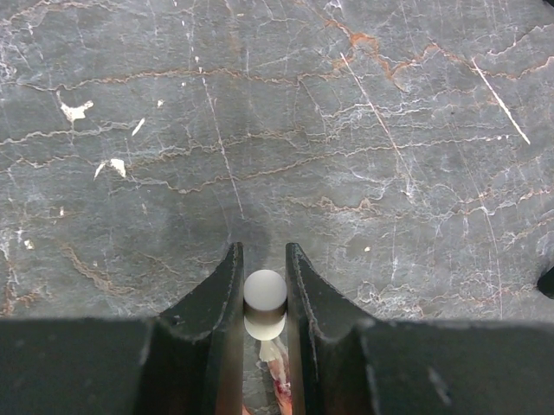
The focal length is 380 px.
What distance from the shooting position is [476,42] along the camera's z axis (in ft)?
0.715

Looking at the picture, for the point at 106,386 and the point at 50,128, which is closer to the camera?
the point at 106,386

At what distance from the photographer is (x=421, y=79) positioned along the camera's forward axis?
0.202 m

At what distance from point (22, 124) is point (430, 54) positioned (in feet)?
0.647

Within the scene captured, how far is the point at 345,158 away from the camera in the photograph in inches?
7.25

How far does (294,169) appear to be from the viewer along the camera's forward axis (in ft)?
0.570

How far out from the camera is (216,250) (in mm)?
160

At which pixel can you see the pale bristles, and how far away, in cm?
[270, 350], 16.5 cm

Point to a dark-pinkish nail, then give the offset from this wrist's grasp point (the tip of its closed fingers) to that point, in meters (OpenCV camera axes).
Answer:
[280, 386], offset (0.005, 0.059, 0.009)

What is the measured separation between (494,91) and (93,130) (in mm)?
221

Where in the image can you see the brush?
[264,294]

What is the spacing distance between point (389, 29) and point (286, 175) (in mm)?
97

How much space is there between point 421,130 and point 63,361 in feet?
0.670

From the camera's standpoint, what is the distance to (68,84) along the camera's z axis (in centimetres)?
13.7

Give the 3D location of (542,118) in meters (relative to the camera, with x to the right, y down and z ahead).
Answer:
(0.171, -0.058, 0.242)

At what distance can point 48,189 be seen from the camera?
0.443 feet

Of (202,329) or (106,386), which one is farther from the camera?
(202,329)

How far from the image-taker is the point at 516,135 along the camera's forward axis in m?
0.233

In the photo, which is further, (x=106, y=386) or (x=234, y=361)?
(x=234, y=361)

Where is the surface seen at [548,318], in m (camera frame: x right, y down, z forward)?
(0.179, 0.074, 0.247)
